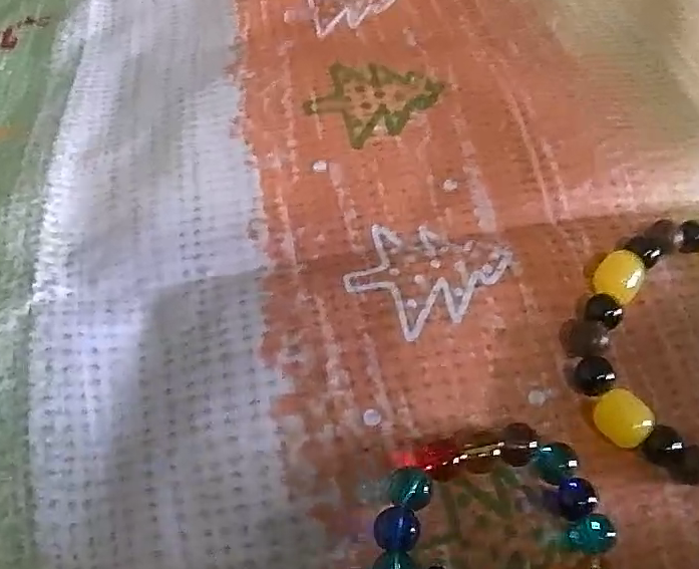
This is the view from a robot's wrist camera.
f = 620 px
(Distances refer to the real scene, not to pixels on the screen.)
Distance (the point at (481, 256), the point at (338, 459)): 0.07 m
depth reading for the point at (147, 358): 0.15 m
camera range to the point at (92, 562): 0.12 m
the point at (436, 151) camera depth: 0.18 m
range to the point at (206, 380): 0.14 m
the point at (338, 459) depth value: 0.13 m
the point at (436, 151) → the point at (147, 358) length: 0.10 m
the point at (481, 256) observed depth: 0.16 m
